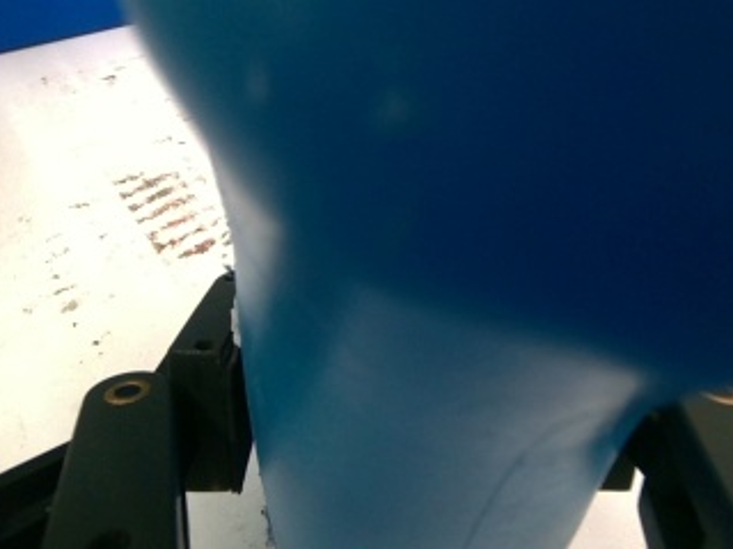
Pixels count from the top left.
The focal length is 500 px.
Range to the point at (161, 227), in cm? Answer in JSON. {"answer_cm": 22.0}
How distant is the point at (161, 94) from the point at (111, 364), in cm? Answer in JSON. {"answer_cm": 20.0}
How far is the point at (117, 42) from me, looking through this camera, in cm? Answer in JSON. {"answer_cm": 35.2}
